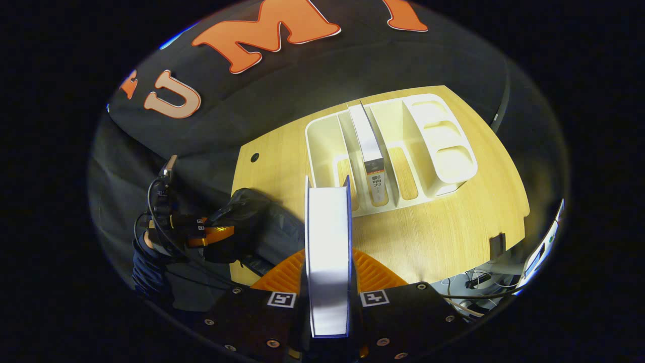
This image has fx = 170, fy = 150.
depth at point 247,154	75.4cm
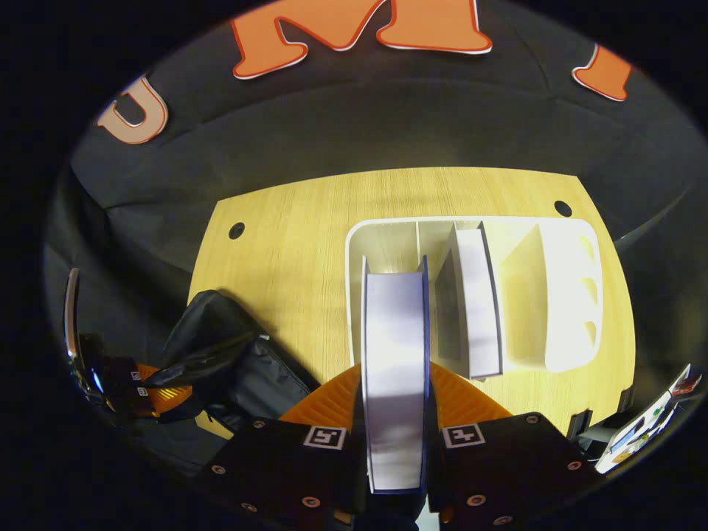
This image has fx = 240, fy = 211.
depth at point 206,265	57.2cm
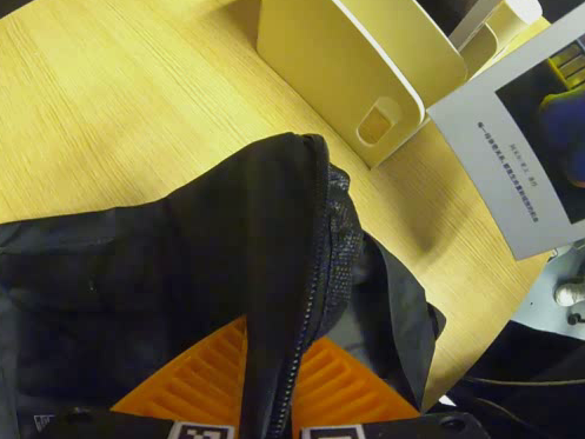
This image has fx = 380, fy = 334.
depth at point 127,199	35.0cm
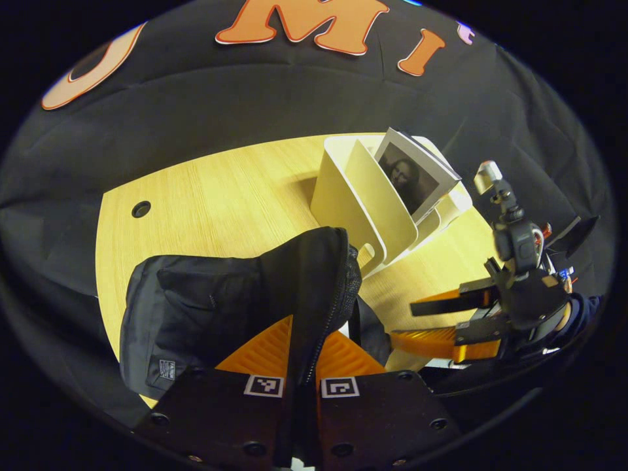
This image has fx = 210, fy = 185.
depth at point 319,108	52.6cm
